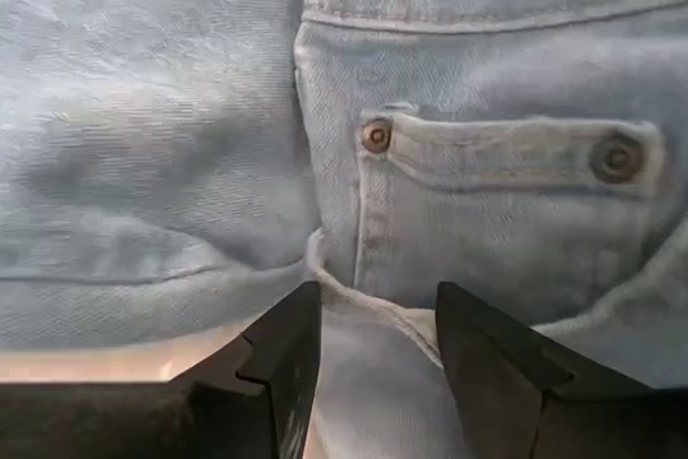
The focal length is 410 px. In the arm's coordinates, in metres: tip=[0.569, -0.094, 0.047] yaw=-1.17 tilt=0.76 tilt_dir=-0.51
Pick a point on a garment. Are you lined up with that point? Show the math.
Garment: pixel (152, 145)
Going straight down, the gripper lands at: (378, 301)
Gap right in the image: about -0.050 m
Gap up in the image: about 0.041 m
Image right, in the arm's axes = (cos(yaw), sin(yaw)) = (cos(-1.17), sin(-1.17)) = (0.390, -0.921)
Image up, in the arm's axes = (-sin(yaw), cos(yaw)) = (0.921, 0.390)
Move = gap right * image right + gap up * image up = -0.050 * (0.390, -0.921) + 0.041 * (0.921, 0.390) = (0.018, 0.062) m
Goal = tip + move = (0.569, -0.094) + (0.018, 0.062) = (0.587, -0.032) m
Length of the move = sqrt(0.018^2 + 0.062^2) = 0.065 m
Lined up (within 0.02 m)? 0.065 >= 0.02, so no
